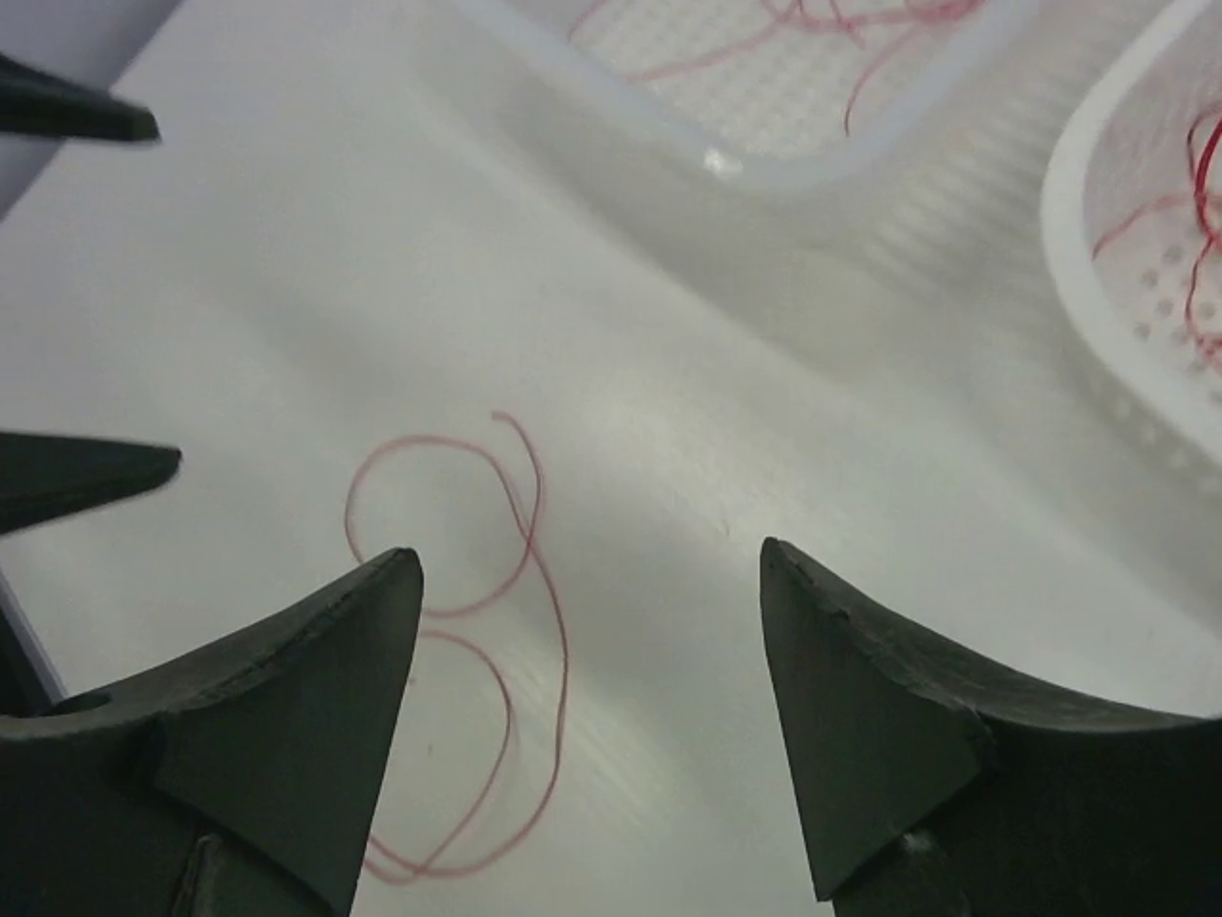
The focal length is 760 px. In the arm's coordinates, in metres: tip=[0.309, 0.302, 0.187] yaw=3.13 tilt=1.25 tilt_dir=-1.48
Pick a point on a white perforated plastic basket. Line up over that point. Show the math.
White perforated plastic basket: pixel (1121, 151)
Spot straight below the gripper: (733, 651)
Offset right in the image: about 0.144 m
Offset up in the image: about 0.137 m
Image right, in the arm's axes = (cos(yaw), sin(yaw)) = (cos(3.13), sin(3.13)) = (-1.000, 0.012)
Image up, in the arm's axes = (-sin(yaw), cos(yaw)) = (-0.012, -1.000)
Move = offset right * image right + offset up * image up = 0.144 * (-1.000, 0.012) + 0.137 * (-0.012, -1.000) = (-0.146, -0.135) m
New position = tip + move = (0.309, 0.302) + (-0.146, -0.135) = (0.163, 0.167) m
Length of the move = sqrt((-0.146)^2 + (-0.135)^2) = 0.199 m
Lined up before moving (within 0.02 m)? 0.199 >= 0.02, so no
